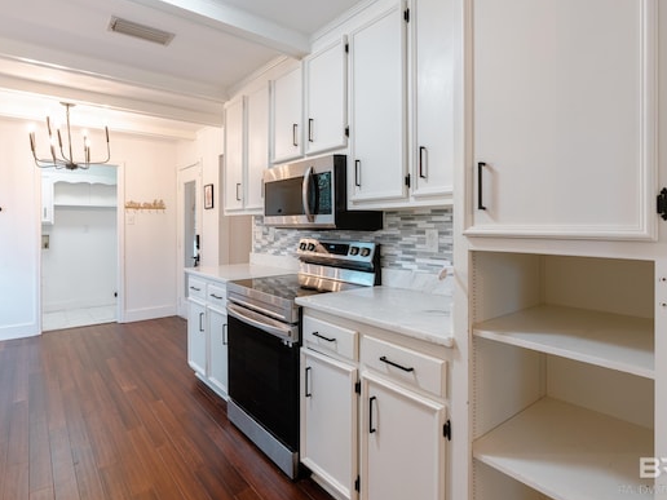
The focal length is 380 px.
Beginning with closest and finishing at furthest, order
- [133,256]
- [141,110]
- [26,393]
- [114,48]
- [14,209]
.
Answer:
[114,48] < [26,393] < [141,110] < [14,209] < [133,256]

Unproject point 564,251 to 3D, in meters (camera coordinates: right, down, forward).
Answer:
(0.60, 0.00, 1.02)

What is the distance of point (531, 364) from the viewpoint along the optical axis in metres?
1.50

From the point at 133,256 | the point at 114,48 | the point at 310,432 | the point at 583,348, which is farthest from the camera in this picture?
the point at 133,256

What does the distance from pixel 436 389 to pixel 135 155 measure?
16.8 ft

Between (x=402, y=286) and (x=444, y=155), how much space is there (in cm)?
81

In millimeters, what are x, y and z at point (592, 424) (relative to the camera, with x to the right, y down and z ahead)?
(896, 604, 1369)

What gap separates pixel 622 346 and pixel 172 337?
432 centimetres

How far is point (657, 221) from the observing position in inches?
33.8

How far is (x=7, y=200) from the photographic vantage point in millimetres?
4179

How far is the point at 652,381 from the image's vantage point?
1.31 m

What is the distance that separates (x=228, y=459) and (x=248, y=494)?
0.32m

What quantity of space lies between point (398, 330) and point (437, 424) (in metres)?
0.33

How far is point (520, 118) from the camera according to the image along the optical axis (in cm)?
109

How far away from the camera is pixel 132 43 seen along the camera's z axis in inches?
93.9

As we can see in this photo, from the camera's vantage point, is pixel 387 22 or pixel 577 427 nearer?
pixel 577 427

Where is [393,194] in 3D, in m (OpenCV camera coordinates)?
(0.29, -0.27, 1.86)

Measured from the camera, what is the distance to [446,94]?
1.62m

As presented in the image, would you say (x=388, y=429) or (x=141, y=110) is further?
(x=141, y=110)

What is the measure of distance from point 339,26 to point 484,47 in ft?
4.12

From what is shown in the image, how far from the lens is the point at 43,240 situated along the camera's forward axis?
574cm

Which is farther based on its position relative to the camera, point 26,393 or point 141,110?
point 141,110

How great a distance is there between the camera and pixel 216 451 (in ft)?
7.16
